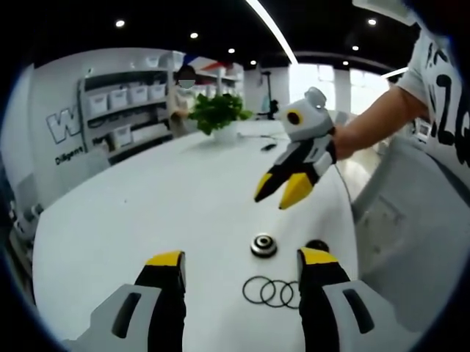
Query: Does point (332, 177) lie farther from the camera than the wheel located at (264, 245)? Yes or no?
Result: yes
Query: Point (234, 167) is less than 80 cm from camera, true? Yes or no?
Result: yes
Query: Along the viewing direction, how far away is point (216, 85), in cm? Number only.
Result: 317.1
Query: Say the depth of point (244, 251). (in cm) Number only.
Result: 23.6
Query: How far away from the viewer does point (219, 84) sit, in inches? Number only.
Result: 120.5
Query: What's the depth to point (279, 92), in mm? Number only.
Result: 4274
